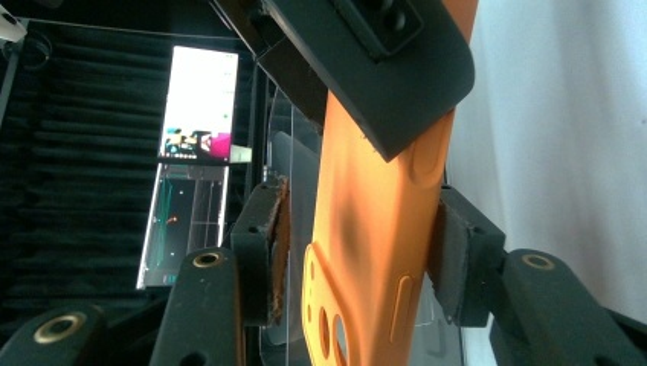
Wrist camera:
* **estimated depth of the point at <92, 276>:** 184.3 cm
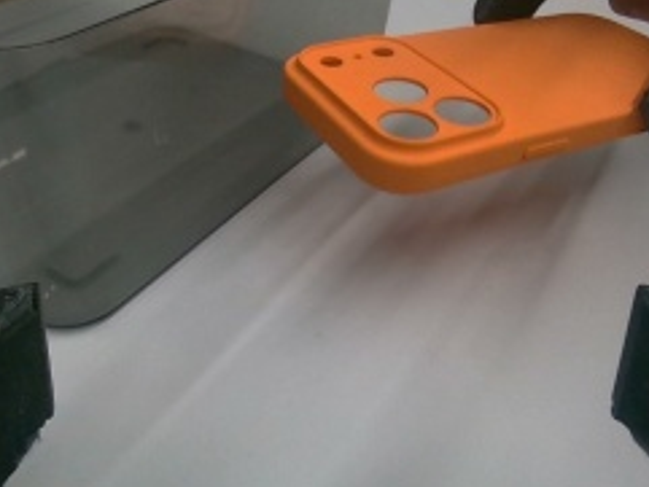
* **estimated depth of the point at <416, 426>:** 18.4 cm
